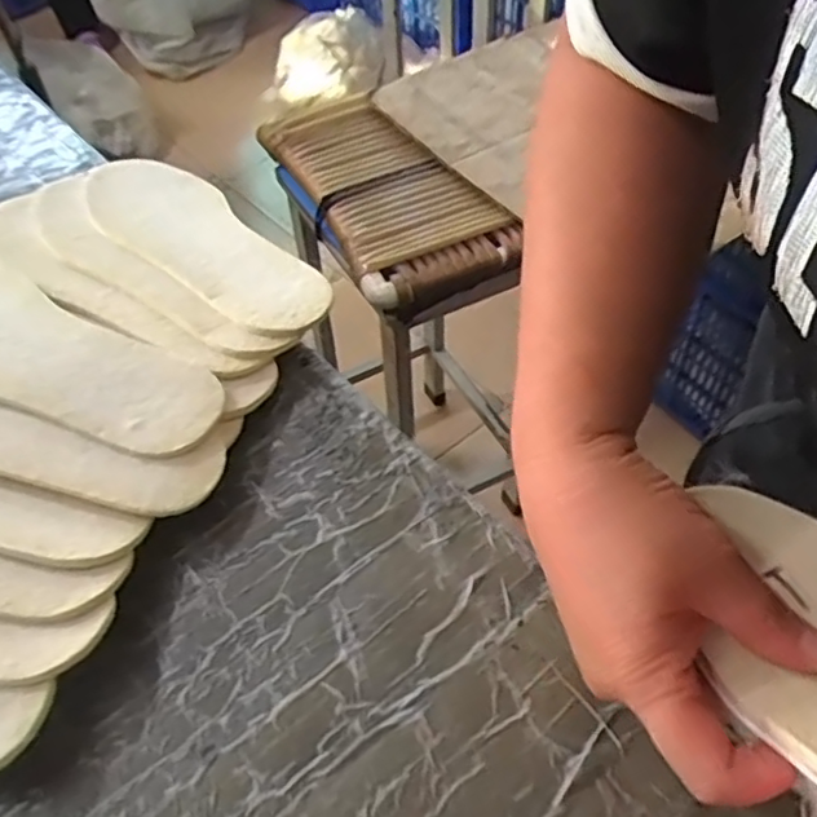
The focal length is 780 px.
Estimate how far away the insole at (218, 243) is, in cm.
50.7
